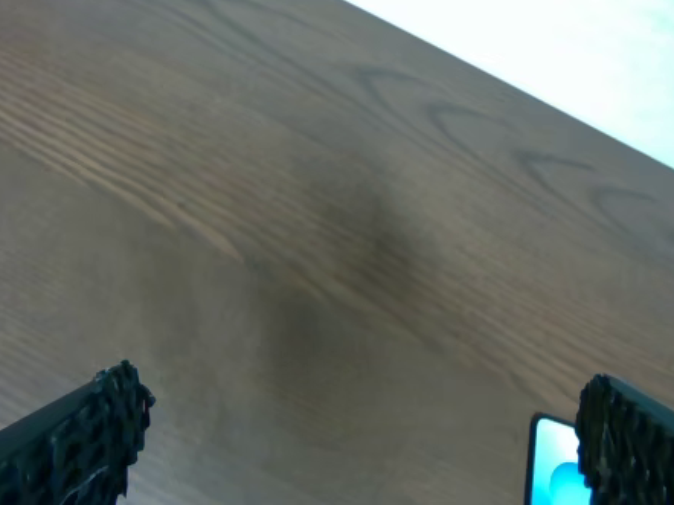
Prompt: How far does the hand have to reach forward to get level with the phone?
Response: 186 millimeters.

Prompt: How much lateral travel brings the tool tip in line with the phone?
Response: Right by 152 millimeters.

